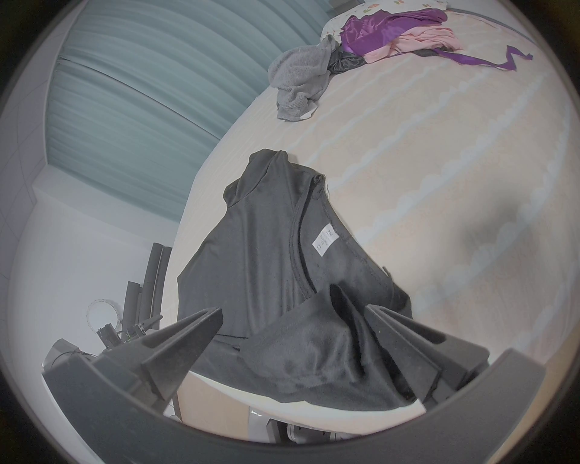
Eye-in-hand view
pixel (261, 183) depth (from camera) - 0.295 meters.
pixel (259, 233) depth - 0.252 meters.
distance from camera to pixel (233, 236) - 0.311 meters.
